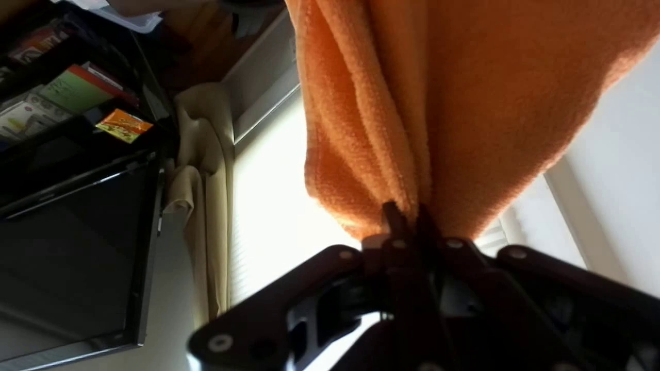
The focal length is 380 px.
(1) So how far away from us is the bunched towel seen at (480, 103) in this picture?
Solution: 0.167 meters
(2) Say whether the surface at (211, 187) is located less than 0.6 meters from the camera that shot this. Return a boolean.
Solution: false
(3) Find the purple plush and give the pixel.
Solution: not visible
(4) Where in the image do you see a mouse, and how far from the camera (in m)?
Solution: not visible
